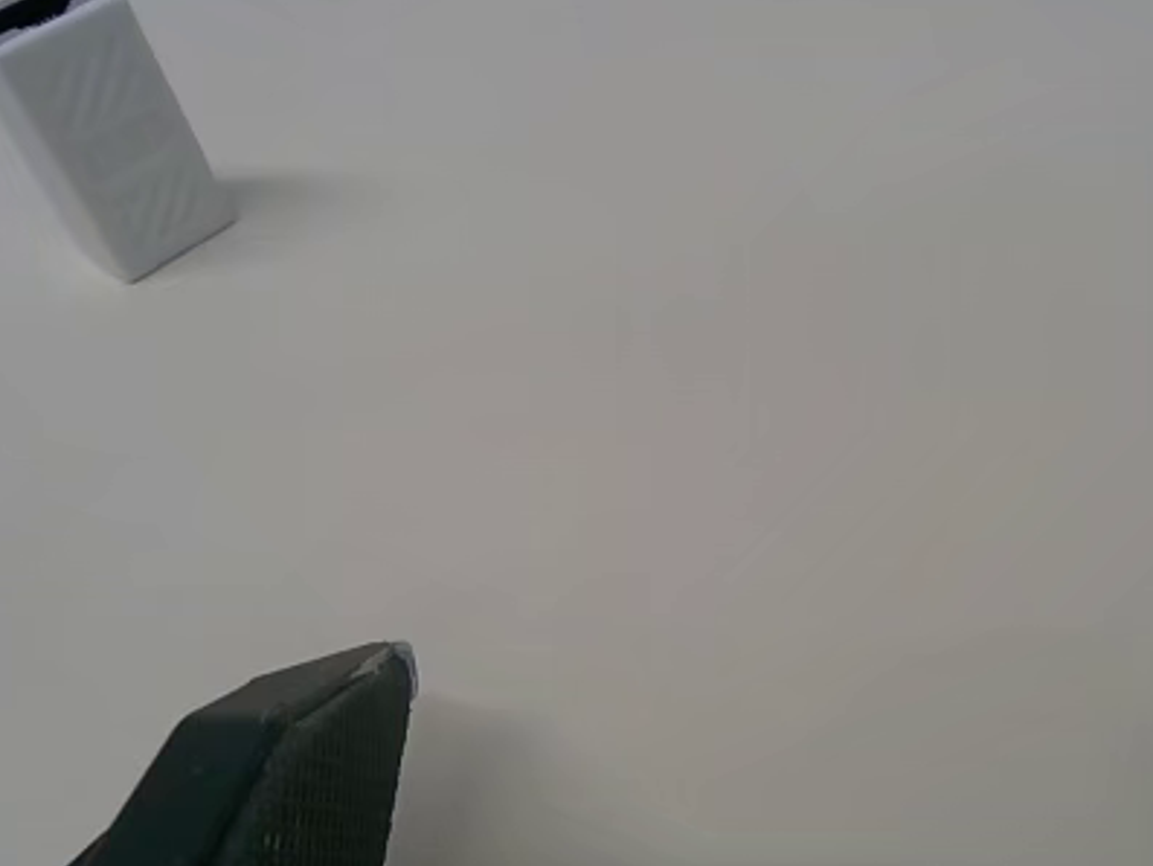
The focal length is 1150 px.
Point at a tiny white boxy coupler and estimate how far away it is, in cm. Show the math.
Position in the image: (91, 126)
Endpoints: (26, 164), (164, 78)
Size in the image = √((164 - 26)² + (164 - 78)²) = 163 px
True size ≈ 2.0 cm
Distance = focal length × true size / size in the image = 1150 × 2.0 / 163 = 14.1 cm
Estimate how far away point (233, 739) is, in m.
0.07
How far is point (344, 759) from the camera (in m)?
0.08
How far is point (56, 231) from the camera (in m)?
0.17
